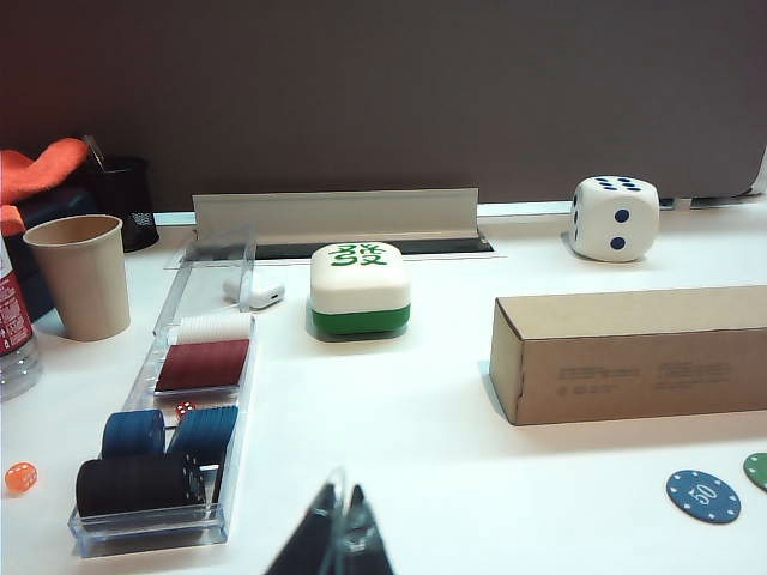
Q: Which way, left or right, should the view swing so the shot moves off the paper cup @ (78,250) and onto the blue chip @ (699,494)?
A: right
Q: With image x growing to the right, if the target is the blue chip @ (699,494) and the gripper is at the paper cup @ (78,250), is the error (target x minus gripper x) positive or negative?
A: positive
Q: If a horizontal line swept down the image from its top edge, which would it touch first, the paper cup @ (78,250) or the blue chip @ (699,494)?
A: the paper cup
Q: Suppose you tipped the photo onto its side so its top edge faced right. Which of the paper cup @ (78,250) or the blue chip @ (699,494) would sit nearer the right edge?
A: the paper cup
